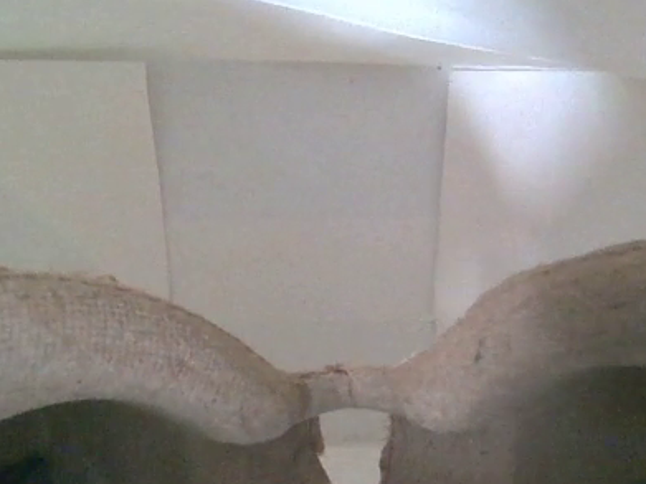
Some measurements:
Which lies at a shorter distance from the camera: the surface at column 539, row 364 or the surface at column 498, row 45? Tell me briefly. The surface at column 539, row 364.
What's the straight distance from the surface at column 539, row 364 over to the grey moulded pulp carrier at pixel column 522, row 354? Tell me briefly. roughly 0.2 centimetres
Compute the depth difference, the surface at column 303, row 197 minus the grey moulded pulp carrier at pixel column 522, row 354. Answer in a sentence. The surface at column 303, row 197 is farther by 11.8 centimetres.
